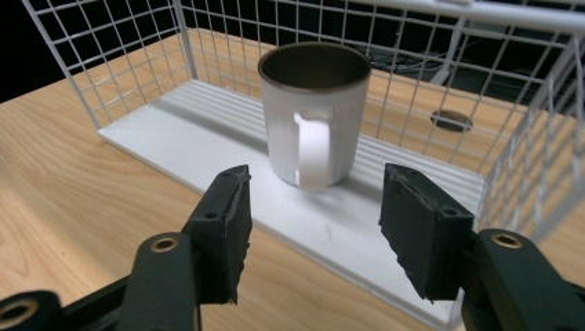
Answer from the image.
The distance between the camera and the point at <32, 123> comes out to 38.3 centimetres.
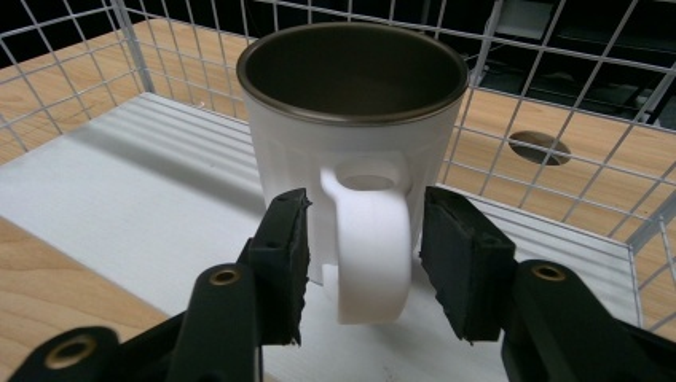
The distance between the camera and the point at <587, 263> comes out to 19.0 centimetres.
